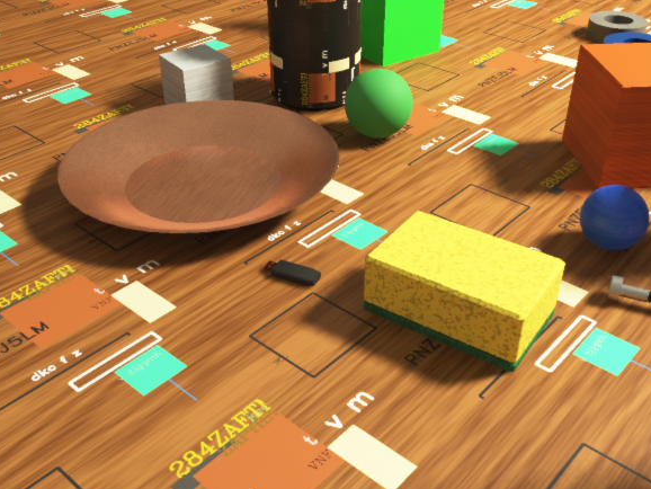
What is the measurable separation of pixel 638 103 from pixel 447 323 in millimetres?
236

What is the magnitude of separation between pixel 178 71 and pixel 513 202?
0.30 m

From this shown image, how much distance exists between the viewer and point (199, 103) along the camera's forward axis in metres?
0.64

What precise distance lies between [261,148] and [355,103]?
84 millimetres

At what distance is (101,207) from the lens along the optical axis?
1.694 feet

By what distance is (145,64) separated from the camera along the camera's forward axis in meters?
0.78

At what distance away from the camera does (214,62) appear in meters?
0.66

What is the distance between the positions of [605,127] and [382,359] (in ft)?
0.86

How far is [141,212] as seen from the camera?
534mm

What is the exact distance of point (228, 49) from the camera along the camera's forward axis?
816 millimetres

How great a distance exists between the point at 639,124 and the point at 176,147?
1.159 ft

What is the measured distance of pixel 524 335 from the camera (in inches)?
15.64

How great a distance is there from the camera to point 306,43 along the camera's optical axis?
641 mm

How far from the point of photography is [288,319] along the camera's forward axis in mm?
444

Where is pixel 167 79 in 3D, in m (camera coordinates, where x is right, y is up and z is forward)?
(-0.142, 0.148, 0.674)

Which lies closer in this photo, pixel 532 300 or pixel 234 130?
pixel 532 300

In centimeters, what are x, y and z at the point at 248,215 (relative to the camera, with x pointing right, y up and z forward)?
(-5.4, 2.0, 52.4)

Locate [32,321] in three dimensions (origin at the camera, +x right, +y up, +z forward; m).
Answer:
(-0.173, -0.045, 0.442)

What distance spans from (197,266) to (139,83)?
31.9 cm
